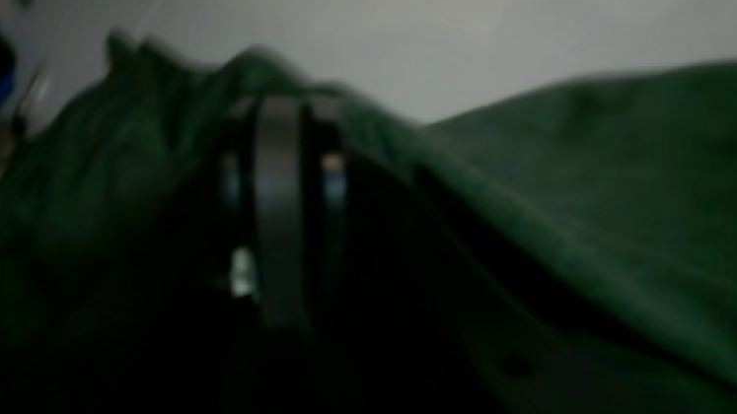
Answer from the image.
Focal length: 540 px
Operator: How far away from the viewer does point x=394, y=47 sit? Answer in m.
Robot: around 0.241m
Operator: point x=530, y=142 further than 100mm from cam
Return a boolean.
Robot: true
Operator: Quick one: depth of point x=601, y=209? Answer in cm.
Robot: around 17.1cm
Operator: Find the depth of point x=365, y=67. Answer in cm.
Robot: around 24.4cm
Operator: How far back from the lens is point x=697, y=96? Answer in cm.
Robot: around 17.8cm
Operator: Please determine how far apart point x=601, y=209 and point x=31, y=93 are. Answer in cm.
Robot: around 43.2cm
